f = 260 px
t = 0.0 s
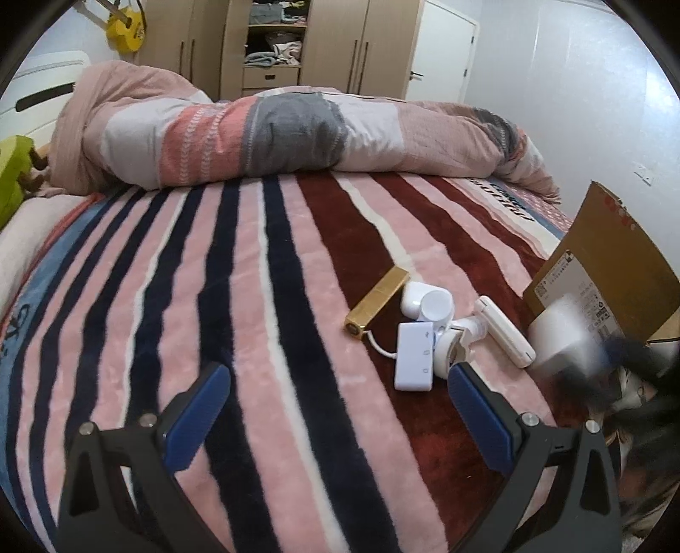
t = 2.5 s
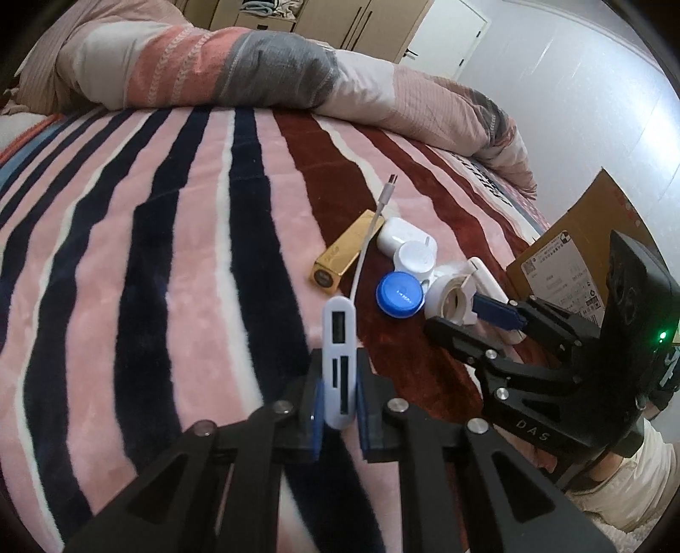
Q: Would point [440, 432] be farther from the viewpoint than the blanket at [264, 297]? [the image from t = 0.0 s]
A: Nope
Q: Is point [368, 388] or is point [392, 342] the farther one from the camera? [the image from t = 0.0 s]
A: Probably point [392, 342].
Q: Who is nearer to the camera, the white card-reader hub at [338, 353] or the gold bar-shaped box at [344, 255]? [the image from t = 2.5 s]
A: Closer: the white card-reader hub
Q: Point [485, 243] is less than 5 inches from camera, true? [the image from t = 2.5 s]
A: Nope
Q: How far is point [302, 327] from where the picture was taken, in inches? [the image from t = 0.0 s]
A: 8.4 inches from the camera.
